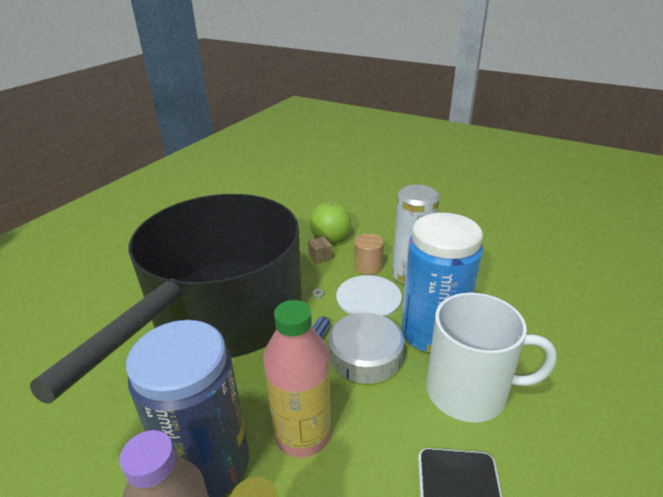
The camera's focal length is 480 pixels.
From where this photo was taken, how far away is the can at (365, 348)? Give it in cm. Leave out the unit.
=> 52.8
Find the distance between the pot at (200, 255) and the camera. Give it in cm. Leave out the unit.
=> 69.7
Is the distance from the camera to the block at (320, 249) smaller than the distance from the camera to the jar at (191, 399)?
=> No.
